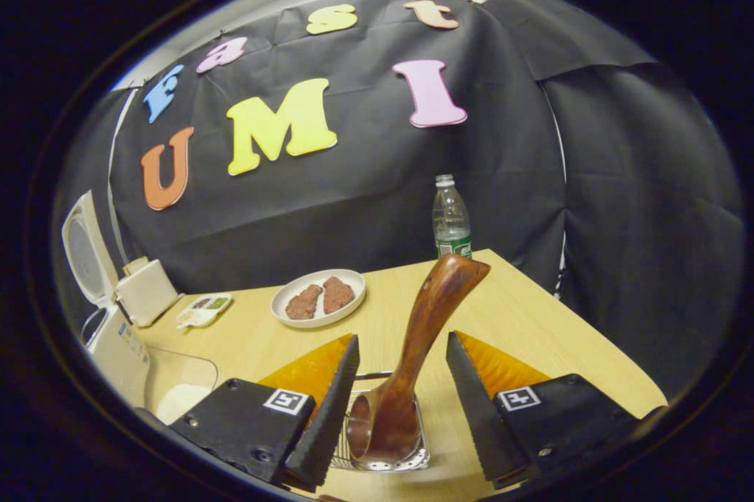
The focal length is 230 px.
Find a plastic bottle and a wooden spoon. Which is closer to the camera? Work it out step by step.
Plastic bottle: pixel (451, 219), depth ≈ 34.7 cm
Wooden spoon: pixel (433, 321), depth ≈ 10.1 cm
Comparison: 10.1 < 34.7
Closer: wooden spoon
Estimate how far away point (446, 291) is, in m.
0.10
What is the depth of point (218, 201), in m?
0.54
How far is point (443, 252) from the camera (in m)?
0.37
